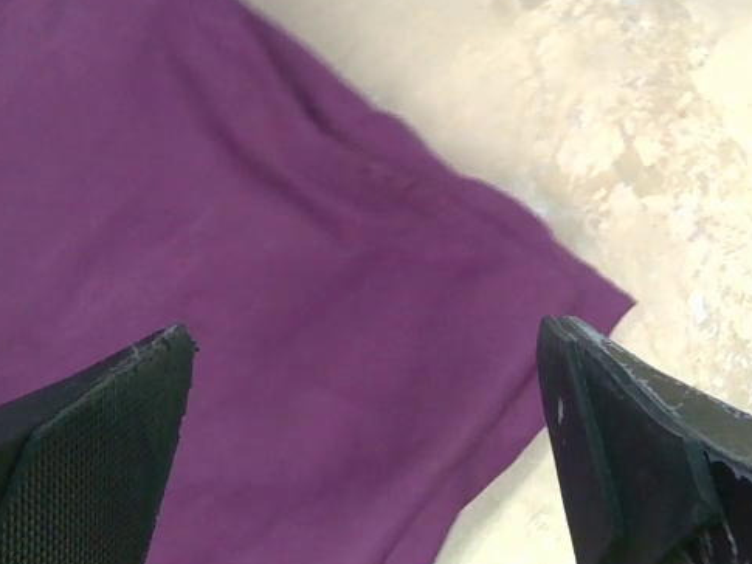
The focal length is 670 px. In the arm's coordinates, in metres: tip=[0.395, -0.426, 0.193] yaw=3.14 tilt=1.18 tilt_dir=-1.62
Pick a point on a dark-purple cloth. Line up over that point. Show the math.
Dark-purple cloth: at (64, 165)
Spot straight below the gripper: (353, 378)
Offset right in the picture ≈ -0.118 m
Offset up in the picture ≈ 0.084 m
Picture right, in the arm's axes = (cos(yaw), sin(yaw)) = (cos(3.14), sin(3.14)) = (-1.000, 0.002)
Picture up, in the arm's axes = (-sin(yaw), cos(yaw)) = (-0.002, -1.000)
Move = offset right · picture right + offset up · picture up = -0.118 · (-1.000, 0.002) + 0.084 · (-0.002, -1.000) = (0.118, -0.084) m
Target = tip + move = (0.395, -0.426) + (0.118, -0.084) = (0.513, -0.510) m
Distance to move = √(0.118² + (-0.084)²) = 0.145 m
Lined up already (within 0.02 m)? 0.145 ≥ 0.02, so no
